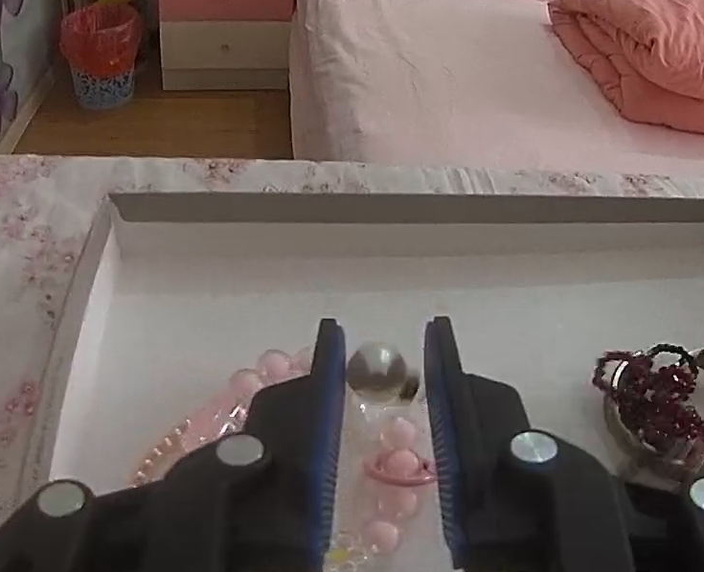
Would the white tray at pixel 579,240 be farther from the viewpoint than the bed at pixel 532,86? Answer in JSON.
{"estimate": false}
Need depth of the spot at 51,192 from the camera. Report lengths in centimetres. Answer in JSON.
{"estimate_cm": 27.8}
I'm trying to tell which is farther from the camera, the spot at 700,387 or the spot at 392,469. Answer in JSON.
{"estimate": "spot at 700,387"}
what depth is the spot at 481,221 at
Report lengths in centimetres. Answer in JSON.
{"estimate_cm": 25.8}
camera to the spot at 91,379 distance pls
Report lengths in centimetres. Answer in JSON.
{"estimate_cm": 19.9}
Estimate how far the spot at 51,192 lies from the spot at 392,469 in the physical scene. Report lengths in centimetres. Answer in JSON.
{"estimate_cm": 22.1}
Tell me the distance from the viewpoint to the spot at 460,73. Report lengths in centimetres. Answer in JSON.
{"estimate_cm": 110.5}
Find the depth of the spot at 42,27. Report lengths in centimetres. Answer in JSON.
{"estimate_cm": 161.7}
